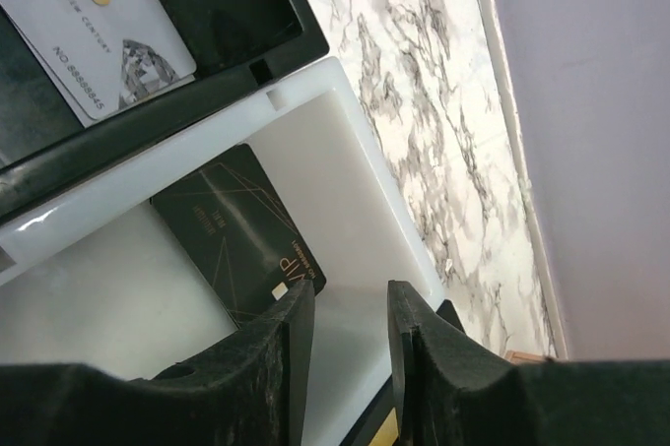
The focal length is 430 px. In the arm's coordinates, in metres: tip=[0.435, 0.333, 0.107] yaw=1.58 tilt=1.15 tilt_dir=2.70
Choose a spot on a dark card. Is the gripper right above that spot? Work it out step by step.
Dark card: pixel (222, 210)
Where the gripper would land: (234, 284)
Offset right in the image ≈ -0.008 m
Offset up in the image ≈ 0.035 m
Image right, in the arm's axes = (cos(yaw), sin(yaw)) = (cos(1.58), sin(1.58)) = (-0.009, 1.000)
Image up, in the arm's axes = (-sin(yaw), cos(yaw)) = (-1.000, -0.009)
Move = offset right × image right + offset up × image up = -0.008 × (-0.009, 1.000) + 0.035 × (-1.000, -0.009) = (-0.035, -0.008) m
New position = tip + move = (0.435, 0.333) + (-0.035, -0.008) = (0.400, 0.325) m
Length of the move = √((-0.035)² + (-0.008)²) = 0.036 m
Lined up (within 0.02 m)? 0.036 ≥ 0.02, so no
